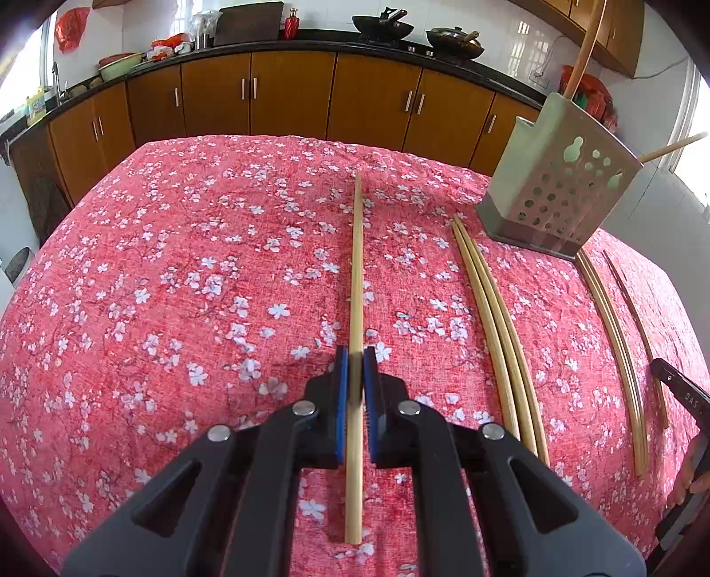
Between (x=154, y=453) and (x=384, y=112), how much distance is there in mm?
1366

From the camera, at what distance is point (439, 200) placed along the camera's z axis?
244mm

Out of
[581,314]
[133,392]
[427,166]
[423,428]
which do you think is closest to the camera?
[423,428]

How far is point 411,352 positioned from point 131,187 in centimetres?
30.4

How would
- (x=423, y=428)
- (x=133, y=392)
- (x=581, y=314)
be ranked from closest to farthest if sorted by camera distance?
1. (x=423, y=428)
2. (x=133, y=392)
3. (x=581, y=314)

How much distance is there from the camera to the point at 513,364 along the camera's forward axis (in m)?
0.14

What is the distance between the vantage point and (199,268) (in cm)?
15.3

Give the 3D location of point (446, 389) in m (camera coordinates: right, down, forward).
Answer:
(0.048, 0.052, 0.129)

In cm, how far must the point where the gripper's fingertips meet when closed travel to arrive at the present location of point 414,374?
3.2

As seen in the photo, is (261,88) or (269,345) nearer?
(269,345)

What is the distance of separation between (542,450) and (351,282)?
15.0 cm

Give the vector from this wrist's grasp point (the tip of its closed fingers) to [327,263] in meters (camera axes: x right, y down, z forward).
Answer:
(-0.017, -0.051, 0.040)

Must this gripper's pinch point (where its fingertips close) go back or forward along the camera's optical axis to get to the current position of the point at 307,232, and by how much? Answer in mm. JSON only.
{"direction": "forward", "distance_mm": 56}

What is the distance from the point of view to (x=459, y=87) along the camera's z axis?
0.94 m

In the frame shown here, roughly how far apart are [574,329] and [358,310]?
0.18 m

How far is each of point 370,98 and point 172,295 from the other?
4.132 feet

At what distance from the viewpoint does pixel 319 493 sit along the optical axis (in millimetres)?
90

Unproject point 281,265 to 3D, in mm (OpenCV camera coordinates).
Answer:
(-45, -15, 164)

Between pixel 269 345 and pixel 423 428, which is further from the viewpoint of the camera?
pixel 269 345

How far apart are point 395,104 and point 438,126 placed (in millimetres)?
241

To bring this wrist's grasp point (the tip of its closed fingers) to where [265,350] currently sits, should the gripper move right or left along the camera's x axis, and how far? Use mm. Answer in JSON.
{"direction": "left", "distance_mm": 44}

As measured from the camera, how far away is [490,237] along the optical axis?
223mm

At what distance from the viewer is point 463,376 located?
0.14 metres

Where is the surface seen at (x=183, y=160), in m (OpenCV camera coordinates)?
(-0.192, -0.146, 0.237)

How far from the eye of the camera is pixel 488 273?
7.30 inches

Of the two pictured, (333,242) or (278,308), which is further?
(333,242)

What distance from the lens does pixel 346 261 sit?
175 mm
